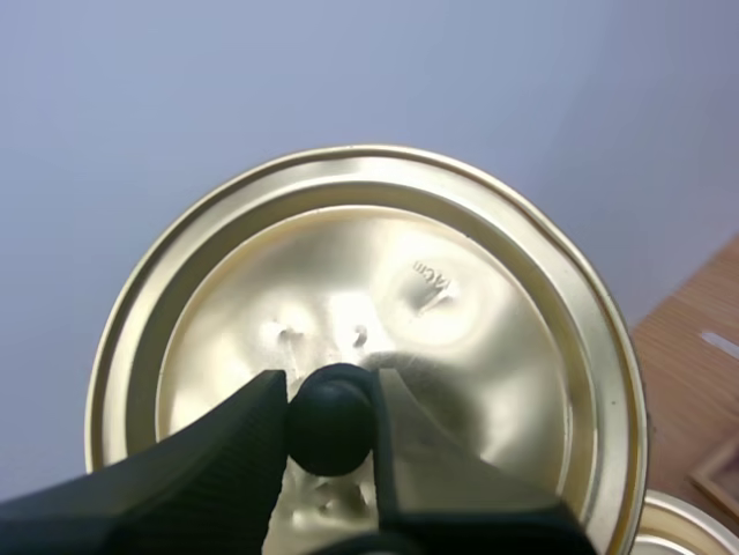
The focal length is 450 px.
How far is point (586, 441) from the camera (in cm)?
13.2
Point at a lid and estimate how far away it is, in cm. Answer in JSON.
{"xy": [370, 289], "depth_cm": 15.0}
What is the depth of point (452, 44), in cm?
28.4
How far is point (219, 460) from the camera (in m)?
0.079
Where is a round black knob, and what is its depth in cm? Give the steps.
Position in the image: (330, 419)
Edges: (330, 365), (330, 476)
Apparent size = 476 - 365 = 111 px
Actual size ≈ 3.0 cm
Distance = focal length × actual size / apparent size = 450 × 3.0 / 111 = 12.2 cm
